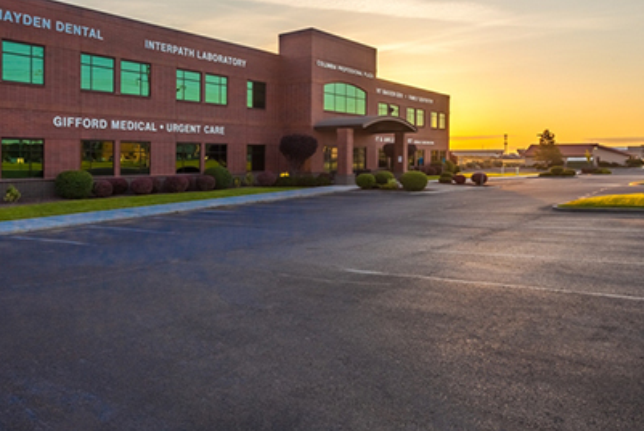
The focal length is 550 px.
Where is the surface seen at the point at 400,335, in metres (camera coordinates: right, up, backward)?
(0.89, -1.35, -6.44)

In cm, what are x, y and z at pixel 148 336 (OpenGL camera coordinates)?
(-201, -138, -633)

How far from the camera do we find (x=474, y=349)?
6.01 m

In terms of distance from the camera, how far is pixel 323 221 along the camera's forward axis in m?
18.5

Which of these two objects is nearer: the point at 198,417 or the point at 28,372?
the point at 198,417

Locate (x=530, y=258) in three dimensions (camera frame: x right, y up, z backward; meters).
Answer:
(4.24, -0.83, -11.51)

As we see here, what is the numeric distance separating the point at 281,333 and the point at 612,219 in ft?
51.5

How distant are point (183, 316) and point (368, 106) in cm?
4165

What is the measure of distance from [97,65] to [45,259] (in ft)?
65.2

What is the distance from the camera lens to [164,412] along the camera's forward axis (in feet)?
14.6

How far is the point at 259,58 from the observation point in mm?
38168

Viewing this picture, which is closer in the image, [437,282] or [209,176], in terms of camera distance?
[437,282]

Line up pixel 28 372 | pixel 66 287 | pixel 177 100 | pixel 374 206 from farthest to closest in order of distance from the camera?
1. pixel 177 100
2. pixel 374 206
3. pixel 66 287
4. pixel 28 372

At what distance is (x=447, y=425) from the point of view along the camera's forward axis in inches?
171

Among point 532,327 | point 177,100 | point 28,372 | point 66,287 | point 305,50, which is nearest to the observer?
point 28,372

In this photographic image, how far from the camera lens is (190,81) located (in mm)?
33188

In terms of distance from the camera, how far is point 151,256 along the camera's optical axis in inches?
462

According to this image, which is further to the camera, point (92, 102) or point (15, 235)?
point (92, 102)

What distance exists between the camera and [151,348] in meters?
5.95

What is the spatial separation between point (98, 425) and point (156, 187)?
89.9 ft

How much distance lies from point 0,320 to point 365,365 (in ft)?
15.7

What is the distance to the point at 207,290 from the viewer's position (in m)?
8.58

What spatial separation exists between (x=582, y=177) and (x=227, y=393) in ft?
211
